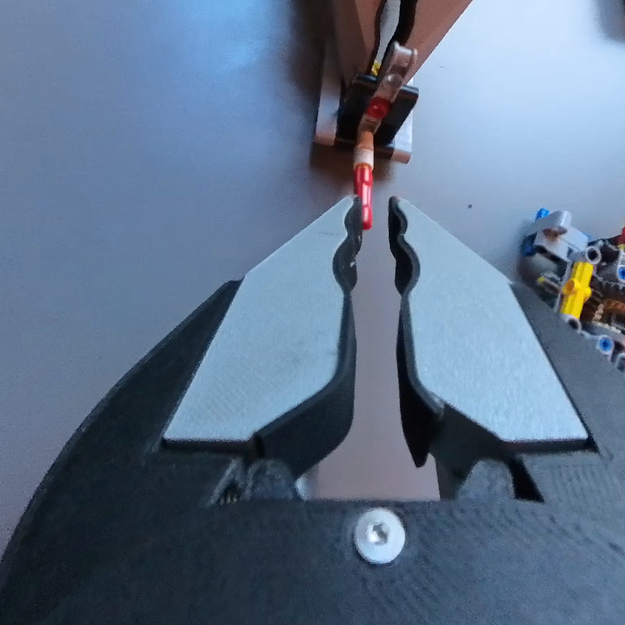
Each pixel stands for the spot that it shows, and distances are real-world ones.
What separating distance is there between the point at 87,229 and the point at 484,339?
0.441 ft

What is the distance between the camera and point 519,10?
19.6 cm

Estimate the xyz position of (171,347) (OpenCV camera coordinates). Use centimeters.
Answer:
(-2.5, 0.5, 8.6)

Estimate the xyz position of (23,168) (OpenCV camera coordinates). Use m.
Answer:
(-0.094, -0.050, 0.152)

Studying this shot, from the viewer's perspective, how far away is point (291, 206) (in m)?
0.166

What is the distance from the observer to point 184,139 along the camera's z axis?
0.161 metres

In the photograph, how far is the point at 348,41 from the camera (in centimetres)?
14.8

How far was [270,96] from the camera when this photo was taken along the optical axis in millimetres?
168

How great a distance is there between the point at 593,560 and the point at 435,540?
0.018 m

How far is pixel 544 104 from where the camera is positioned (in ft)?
0.633

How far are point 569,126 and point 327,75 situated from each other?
13.3 centimetres

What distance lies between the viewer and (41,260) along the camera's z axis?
0.495ft

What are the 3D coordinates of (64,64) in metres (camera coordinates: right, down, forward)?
(-0.088, -0.091, 0.156)

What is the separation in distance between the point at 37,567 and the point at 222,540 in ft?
0.073

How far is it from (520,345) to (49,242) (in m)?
0.146

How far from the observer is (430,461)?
16.6 centimetres

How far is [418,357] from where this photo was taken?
78mm
